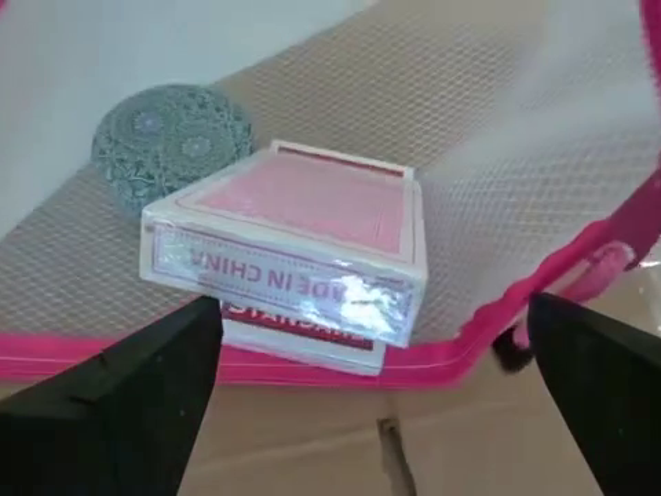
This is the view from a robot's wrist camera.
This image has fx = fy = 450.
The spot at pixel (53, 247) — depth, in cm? The spot at pixel (53, 247) appears at a camera distance of 20.5 centimeters.
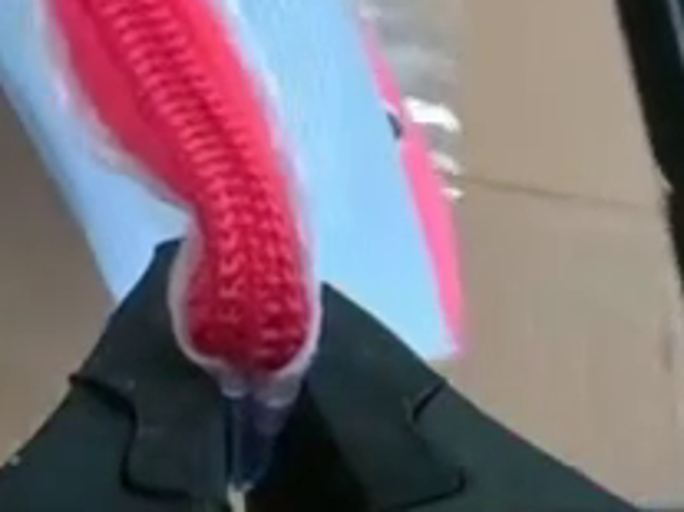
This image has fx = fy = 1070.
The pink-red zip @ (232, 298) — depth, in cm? The pink-red zip @ (232, 298) appears at a camera distance of 8.7 centimeters.
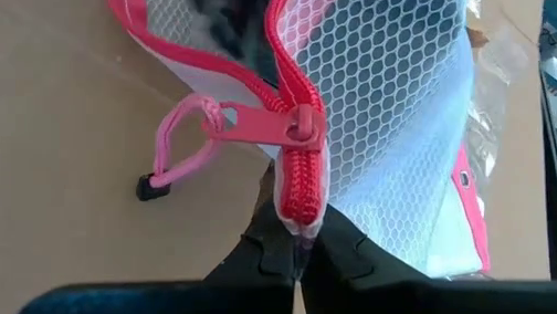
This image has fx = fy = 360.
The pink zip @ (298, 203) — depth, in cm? The pink zip @ (298, 203) appears at a camera distance of 8.4 centimeters.
